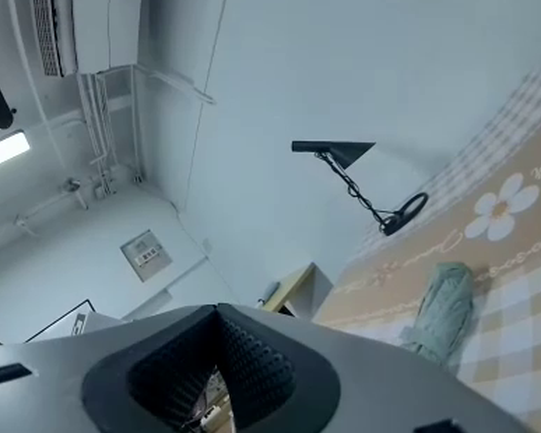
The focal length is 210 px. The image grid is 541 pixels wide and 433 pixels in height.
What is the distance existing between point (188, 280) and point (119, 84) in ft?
7.430

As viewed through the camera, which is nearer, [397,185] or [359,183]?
[397,185]

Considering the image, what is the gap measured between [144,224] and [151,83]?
1.645 m

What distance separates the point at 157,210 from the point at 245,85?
2.042 meters

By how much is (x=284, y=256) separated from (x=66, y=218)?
2.542m

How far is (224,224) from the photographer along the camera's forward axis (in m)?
1.981

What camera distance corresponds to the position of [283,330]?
8.4 centimetres

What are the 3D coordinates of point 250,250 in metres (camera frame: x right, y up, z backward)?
(-0.174, -0.316, -1.944)

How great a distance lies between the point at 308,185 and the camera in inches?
47.71

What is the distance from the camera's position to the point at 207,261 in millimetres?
2468

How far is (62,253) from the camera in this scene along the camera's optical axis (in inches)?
64.19

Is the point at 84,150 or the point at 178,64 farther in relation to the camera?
the point at 84,150

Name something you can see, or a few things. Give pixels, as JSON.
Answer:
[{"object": "umbrella", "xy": [442, 313]}]

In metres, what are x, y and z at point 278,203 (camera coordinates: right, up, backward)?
(0.057, 0.088, -1.424)

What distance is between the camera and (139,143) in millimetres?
2046

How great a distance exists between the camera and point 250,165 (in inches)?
54.40

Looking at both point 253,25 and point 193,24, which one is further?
point 193,24

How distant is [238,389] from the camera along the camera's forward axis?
0.280 feet
